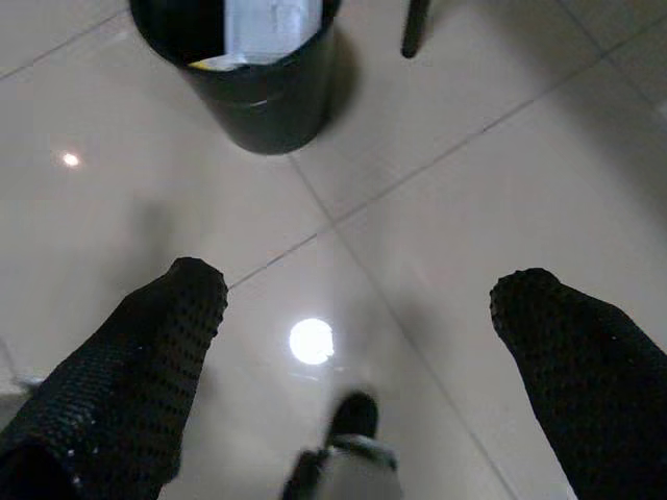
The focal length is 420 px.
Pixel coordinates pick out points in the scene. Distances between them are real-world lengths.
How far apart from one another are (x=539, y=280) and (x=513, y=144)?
687 millimetres

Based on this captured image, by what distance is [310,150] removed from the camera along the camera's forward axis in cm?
70.9

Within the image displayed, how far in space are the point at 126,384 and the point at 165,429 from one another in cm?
1.4

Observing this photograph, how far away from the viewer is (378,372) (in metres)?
0.64

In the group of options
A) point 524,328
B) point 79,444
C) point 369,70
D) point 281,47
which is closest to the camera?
point 79,444

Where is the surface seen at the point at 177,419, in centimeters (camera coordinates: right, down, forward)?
(-2.7, 3.1, 7.5)

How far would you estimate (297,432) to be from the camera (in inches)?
24.75

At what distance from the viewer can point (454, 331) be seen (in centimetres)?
64.6

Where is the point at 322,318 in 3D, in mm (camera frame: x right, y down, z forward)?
(-14, 113, 657)

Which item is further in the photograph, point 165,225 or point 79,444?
point 165,225

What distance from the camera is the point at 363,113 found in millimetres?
717

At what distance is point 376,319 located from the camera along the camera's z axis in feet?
2.14

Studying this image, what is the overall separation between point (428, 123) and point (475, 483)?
22.31 inches

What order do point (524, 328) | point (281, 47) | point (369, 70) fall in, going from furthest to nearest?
point (369, 70) > point (281, 47) > point (524, 328)

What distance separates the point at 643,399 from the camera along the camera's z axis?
6.1cm

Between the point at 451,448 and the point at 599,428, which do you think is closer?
the point at 599,428

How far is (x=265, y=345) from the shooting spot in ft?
2.14

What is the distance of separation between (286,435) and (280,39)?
22.52 inches

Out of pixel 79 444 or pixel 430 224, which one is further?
pixel 430 224

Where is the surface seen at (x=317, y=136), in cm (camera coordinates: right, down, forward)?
(-2.4, -18.4, 71.3)

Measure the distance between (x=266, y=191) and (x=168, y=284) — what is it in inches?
24.74

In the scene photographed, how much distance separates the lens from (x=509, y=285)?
0.10m

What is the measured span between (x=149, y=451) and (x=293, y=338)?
1.962 feet
